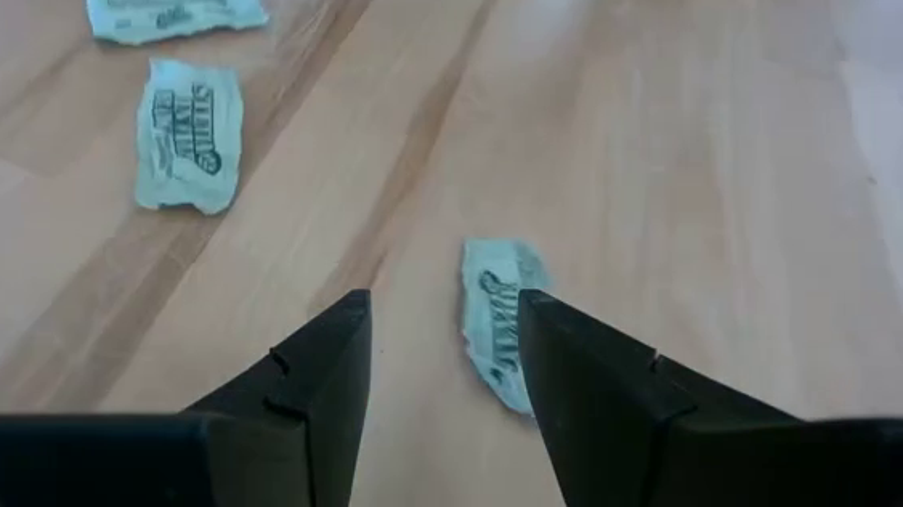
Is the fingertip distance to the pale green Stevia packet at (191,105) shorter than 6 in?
yes

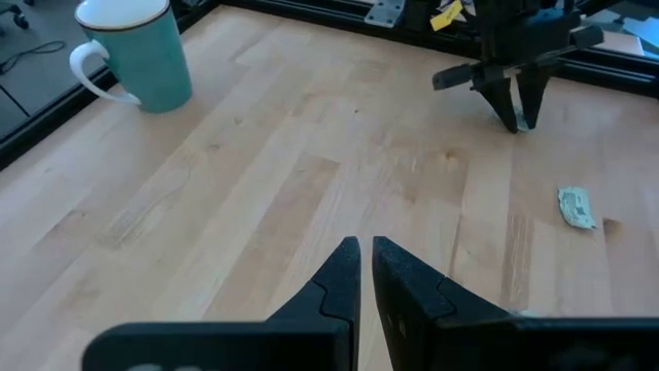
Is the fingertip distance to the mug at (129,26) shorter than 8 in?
no

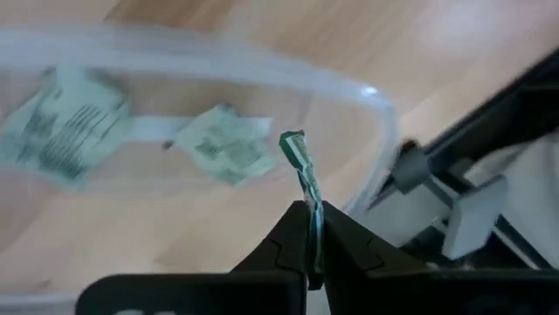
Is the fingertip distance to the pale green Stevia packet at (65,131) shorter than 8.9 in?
yes

